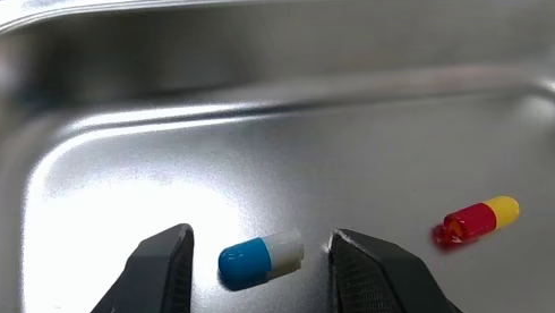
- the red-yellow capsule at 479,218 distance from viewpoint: 10.7 centimetres
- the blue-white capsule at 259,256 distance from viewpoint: 10.2 centimetres
